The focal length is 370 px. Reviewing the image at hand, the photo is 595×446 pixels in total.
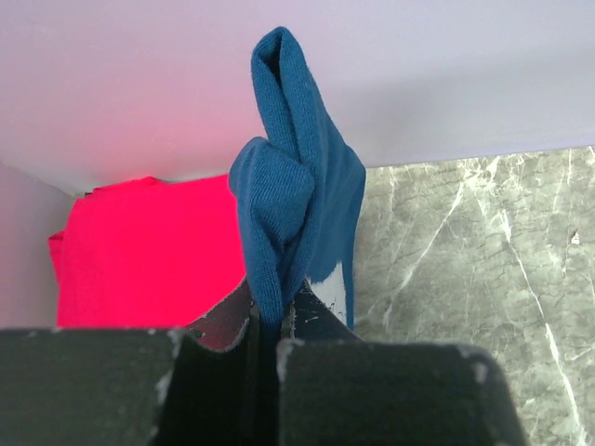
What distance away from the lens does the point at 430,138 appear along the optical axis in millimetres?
346

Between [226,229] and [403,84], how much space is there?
20.1 cm

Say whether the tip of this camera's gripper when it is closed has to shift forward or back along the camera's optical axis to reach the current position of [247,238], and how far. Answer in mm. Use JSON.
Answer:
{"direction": "back", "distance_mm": 53}

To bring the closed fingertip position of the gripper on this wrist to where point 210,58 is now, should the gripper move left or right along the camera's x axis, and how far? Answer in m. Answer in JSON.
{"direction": "left", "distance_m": 0.050}

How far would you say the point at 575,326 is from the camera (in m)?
0.319

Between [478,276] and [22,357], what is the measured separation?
1.214 feet

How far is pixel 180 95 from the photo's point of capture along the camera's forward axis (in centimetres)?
27.5

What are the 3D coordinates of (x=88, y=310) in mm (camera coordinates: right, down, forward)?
(-207, 85, 361)

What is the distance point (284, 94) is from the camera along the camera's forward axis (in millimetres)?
104

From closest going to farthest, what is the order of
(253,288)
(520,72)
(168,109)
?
(253,288), (520,72), (168,109)

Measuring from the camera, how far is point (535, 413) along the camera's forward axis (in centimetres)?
30.7

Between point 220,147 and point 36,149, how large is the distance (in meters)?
0.179

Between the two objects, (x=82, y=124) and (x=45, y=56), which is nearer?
(x=45, y=56)

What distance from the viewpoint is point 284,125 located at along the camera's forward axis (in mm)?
104

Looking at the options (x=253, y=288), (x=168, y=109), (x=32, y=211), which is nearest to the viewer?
(x=253, y=288)

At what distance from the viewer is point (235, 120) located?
0.312 m

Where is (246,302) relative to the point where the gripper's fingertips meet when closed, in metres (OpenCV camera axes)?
(-0.007, 0.003, -0.052)

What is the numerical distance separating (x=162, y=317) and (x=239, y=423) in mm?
307

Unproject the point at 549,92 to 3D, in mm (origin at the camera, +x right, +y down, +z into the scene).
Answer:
(198, -104, 281)

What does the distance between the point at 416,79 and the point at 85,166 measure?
1.122ft

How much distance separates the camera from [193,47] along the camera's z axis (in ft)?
0.753

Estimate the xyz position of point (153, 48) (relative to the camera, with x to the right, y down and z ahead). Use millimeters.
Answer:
(-90, -112, 228)

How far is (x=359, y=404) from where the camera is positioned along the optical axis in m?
0.030

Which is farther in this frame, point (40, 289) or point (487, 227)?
point (40, 289)

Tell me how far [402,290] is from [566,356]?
0.148m

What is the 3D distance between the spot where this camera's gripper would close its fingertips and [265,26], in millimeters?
151
